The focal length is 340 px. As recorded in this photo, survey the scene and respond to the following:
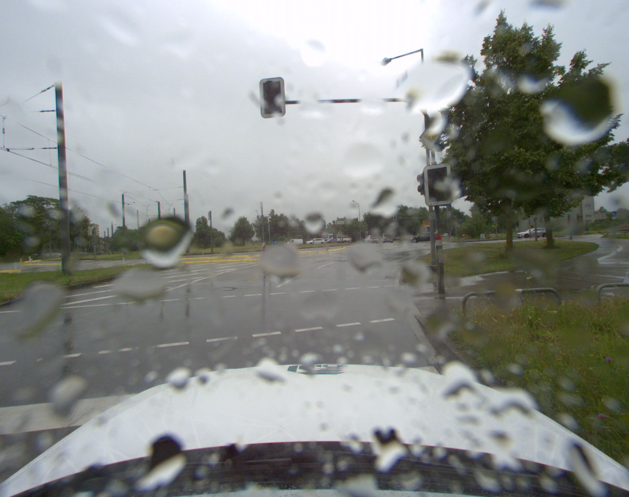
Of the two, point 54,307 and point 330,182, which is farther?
point 330,182

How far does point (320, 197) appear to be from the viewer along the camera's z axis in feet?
148

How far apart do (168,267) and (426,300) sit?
13.9 metres

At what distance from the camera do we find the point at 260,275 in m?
21.0

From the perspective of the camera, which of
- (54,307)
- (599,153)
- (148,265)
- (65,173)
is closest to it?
(54,307)

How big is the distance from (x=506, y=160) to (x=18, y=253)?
100318mm

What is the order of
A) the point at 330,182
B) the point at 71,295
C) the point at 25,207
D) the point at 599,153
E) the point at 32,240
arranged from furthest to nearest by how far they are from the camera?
the point at 32,240
the point at 25,207
the point at 330,182
the point at 599,153
the point at 71,295

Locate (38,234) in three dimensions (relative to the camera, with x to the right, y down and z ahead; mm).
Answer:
(-57664, -2863, 69703)

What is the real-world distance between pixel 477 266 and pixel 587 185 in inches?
503

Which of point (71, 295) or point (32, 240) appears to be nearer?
point (71, 295)

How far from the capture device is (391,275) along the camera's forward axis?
42.1 ft

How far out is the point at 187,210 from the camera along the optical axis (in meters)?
34.7

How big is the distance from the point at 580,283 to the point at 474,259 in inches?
338

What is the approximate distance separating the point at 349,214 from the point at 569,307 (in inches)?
1592

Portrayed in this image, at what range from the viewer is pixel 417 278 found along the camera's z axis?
11.1m

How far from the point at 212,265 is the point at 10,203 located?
80.2 m

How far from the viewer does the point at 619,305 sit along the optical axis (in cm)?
520

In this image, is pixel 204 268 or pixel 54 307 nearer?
pixel 54 307

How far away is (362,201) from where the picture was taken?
4478 centimetres

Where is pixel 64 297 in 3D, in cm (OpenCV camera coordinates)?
(-689, 132, 924)

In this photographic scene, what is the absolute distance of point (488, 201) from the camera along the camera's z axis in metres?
24.9

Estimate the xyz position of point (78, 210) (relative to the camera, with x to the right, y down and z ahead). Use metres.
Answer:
(-51.37, -8.10, 72.26)

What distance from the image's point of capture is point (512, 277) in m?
10.2
